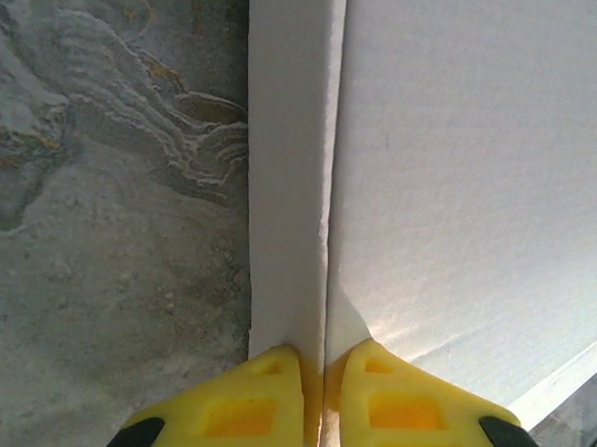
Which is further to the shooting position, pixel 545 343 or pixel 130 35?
pixel 545 343

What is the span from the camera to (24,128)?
0.231 ft

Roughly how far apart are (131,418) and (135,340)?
0.092 feet

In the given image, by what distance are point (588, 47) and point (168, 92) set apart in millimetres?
110

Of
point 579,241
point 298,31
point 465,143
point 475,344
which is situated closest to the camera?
point 298,31

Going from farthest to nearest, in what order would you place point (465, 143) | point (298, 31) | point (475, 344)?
point (475, 344), point (465, 143), point (298, 31)

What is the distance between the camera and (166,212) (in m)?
0.089

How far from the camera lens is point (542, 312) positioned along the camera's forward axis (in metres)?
0.148

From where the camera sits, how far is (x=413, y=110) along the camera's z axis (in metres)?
0.079

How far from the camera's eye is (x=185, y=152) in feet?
0.291

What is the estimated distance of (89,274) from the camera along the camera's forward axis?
8.2 centimetres

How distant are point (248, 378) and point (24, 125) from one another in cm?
5.6

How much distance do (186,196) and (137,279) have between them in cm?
1.9

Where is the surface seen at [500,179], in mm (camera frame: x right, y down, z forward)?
(49, -11, 103)

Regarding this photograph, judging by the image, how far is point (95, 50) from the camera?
74mm

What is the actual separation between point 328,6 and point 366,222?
3.7 centimetres

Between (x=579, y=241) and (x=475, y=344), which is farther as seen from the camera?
(x=579, y=241)

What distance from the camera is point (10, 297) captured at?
75mm

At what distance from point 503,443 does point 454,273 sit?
0.051 m

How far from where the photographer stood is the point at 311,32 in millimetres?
67

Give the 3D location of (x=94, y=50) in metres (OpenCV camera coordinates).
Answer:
(-0.035, -0.030, 0.074)

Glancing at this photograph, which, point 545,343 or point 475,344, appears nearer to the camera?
point 475,344

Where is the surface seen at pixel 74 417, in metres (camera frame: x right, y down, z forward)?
(-0.044, 0.038, 0.087)
